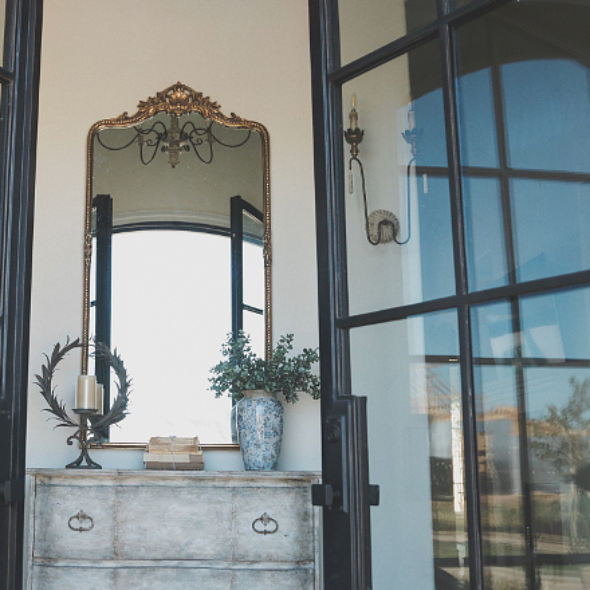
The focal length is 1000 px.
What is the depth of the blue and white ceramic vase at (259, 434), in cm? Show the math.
Edges: (259, 389), (259, 470)
Real span ≈ 33.7 cm
Span in the image = 470 - 389 = 81 px
Depth = focal length * real span / span in the image = 1000 * 33.7 / 81 = 416.0 cm
